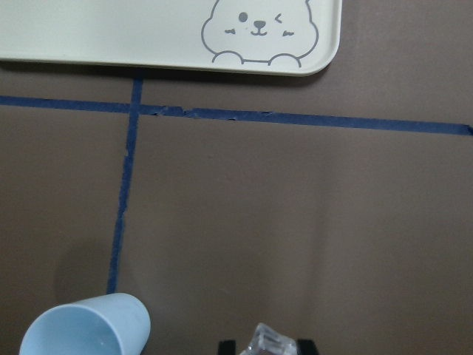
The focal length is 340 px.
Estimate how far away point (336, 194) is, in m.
0.309
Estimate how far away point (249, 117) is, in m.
0.325
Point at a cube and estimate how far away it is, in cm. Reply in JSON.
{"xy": [267, 341], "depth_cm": 20.6}
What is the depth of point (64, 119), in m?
0.344
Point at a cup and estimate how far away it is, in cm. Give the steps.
Pixel: (85, 325)
Opposite edges: (31, 323), (150, 323)
Size in the image = 150 - 31 = 119 px
True size: about 9.5 cm
Depth = focal length * true size / size in the image = 340 * 9.5 / 119 = 27.1 cm
